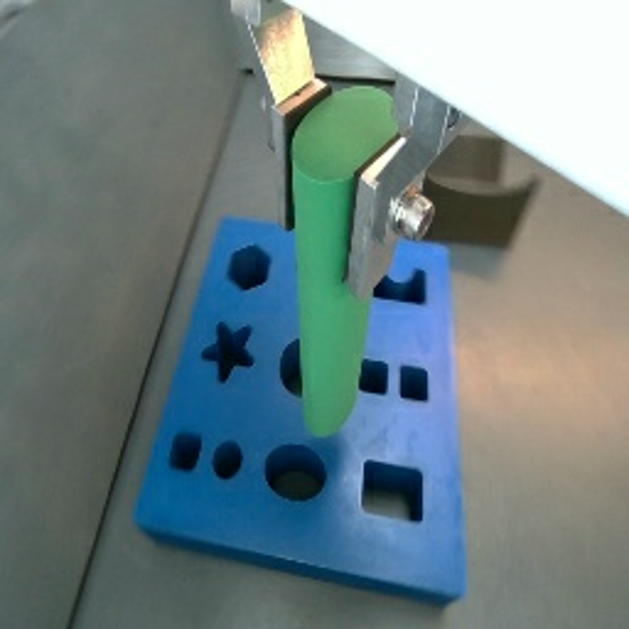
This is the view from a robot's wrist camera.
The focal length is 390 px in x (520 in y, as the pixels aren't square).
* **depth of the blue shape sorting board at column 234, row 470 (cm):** 32.3
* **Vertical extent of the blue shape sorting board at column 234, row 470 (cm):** 4.9
